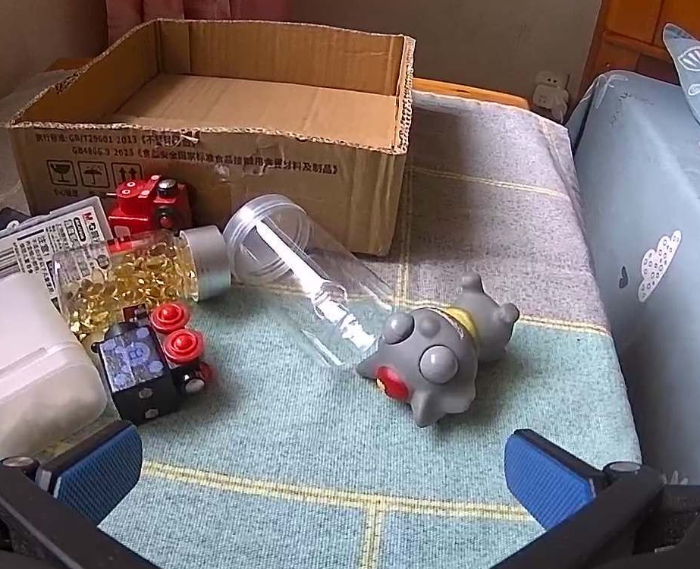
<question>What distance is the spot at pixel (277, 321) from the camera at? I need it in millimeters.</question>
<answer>309 mm</answer>
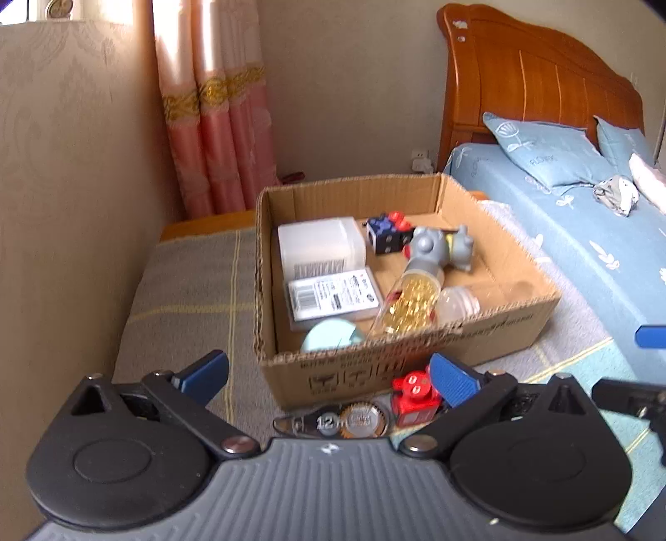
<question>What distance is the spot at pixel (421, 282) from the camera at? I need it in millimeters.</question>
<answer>264 mm</answer>
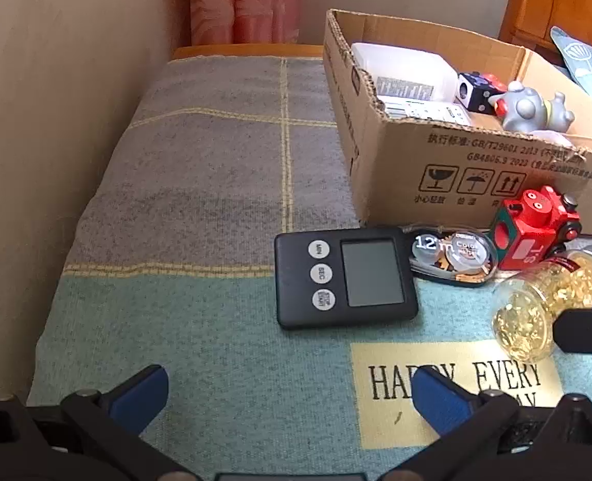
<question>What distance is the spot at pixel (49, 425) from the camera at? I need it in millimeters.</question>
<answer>74 mm</answer>
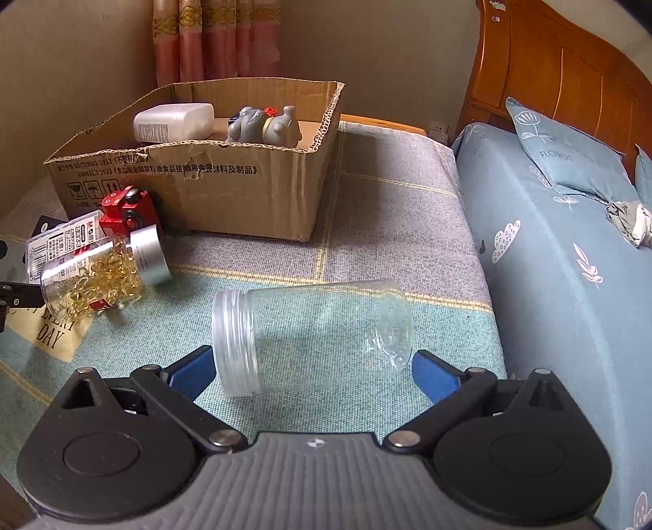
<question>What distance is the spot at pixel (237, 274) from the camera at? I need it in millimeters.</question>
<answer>208 mm</answer>
